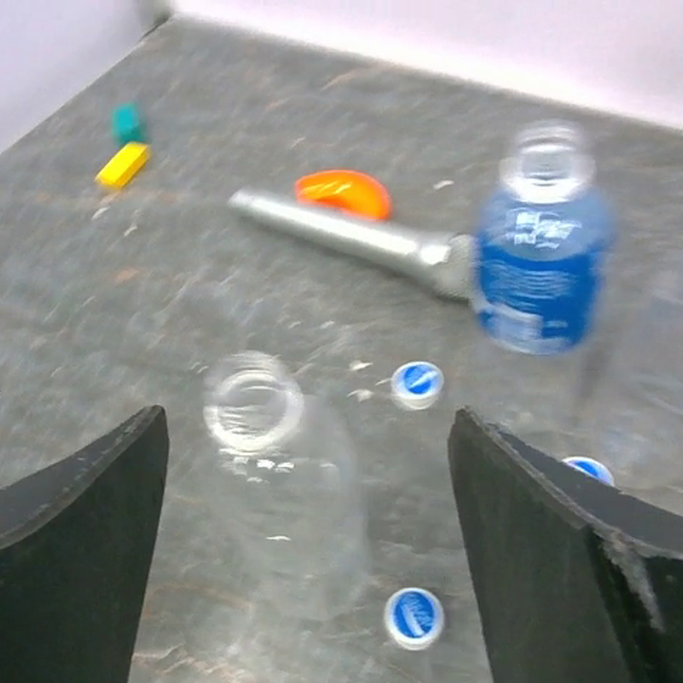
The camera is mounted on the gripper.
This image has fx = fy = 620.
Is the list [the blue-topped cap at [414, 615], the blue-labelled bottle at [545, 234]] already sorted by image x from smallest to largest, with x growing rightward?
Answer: yes
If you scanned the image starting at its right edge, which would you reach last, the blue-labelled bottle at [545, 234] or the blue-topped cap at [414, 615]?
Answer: the blue-topped cap
